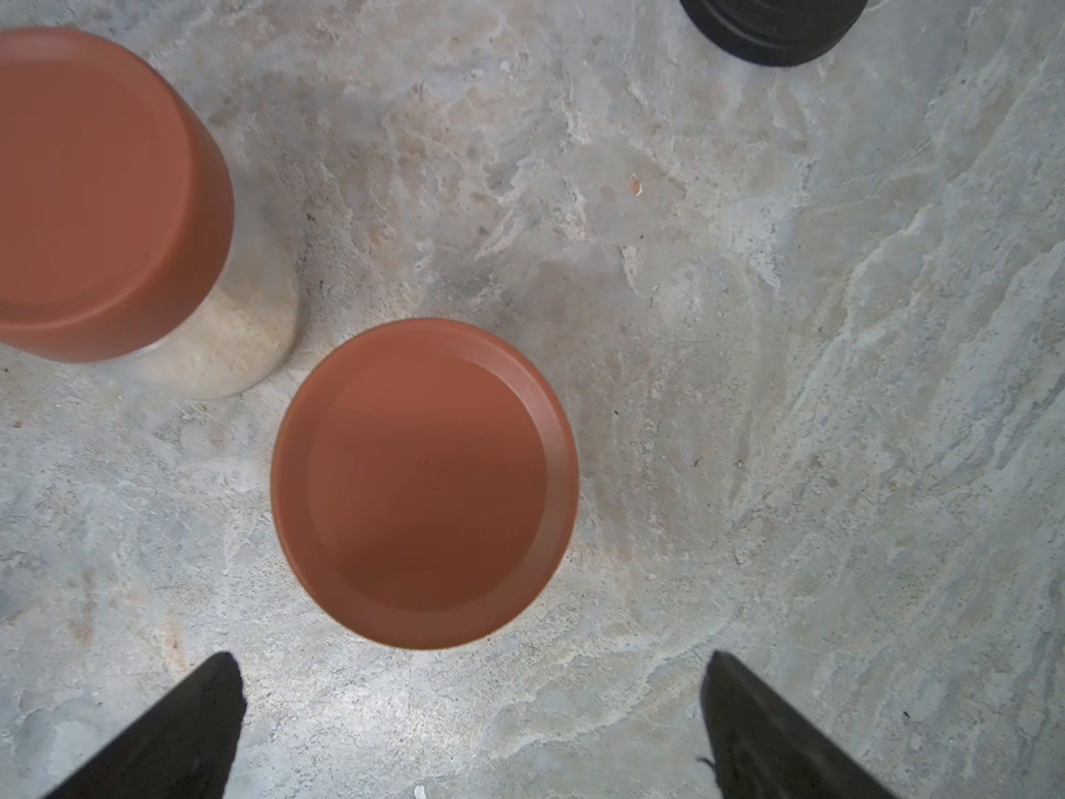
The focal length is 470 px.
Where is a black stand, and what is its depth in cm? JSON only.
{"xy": [776, 9], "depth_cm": 25.7}
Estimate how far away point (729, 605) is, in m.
0.238
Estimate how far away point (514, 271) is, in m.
0.248
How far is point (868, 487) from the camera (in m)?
0.249
